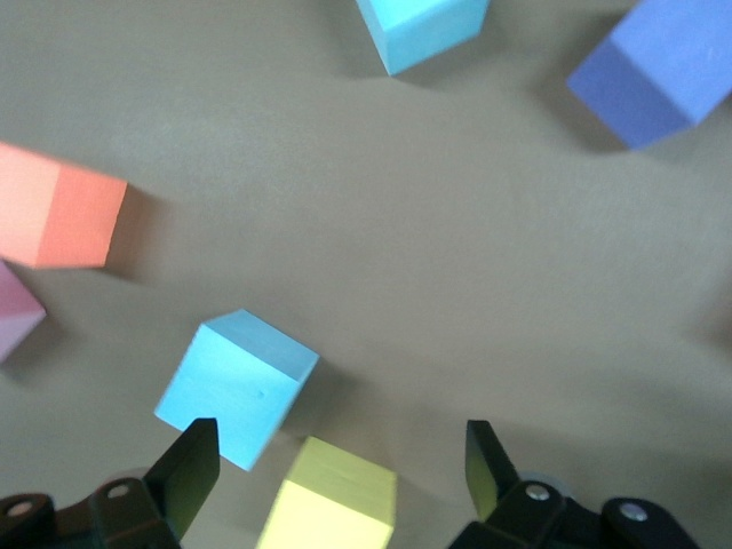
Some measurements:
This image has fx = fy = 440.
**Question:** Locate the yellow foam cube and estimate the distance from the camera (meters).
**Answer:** [329, 503], 0.238 m

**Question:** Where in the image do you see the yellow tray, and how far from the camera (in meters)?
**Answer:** Can't see any yellow tray

